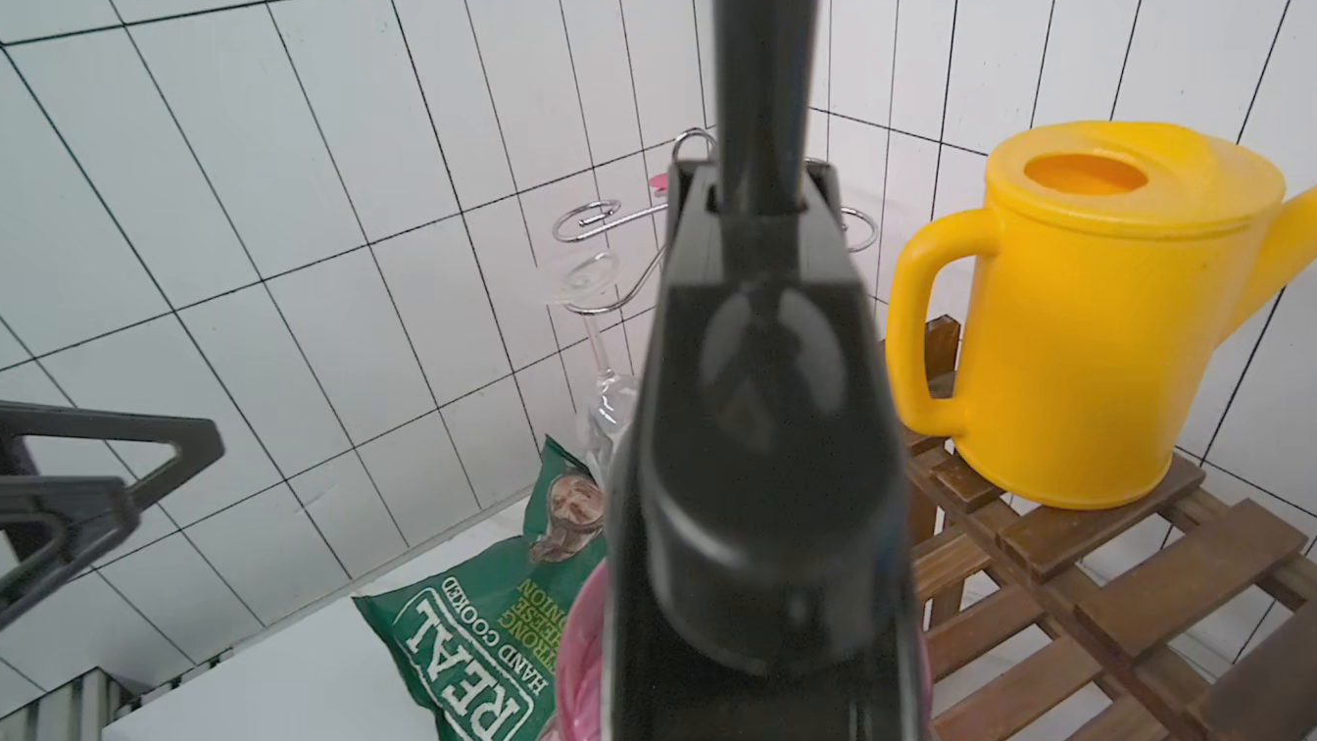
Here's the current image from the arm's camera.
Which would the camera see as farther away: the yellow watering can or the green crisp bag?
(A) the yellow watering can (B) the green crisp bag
(B) the green crisp bag
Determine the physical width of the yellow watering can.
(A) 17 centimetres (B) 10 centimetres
(B) 10 centimetres
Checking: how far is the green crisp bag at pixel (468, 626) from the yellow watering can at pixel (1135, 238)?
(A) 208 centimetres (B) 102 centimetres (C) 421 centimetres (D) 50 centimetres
(D) 50 centimetres
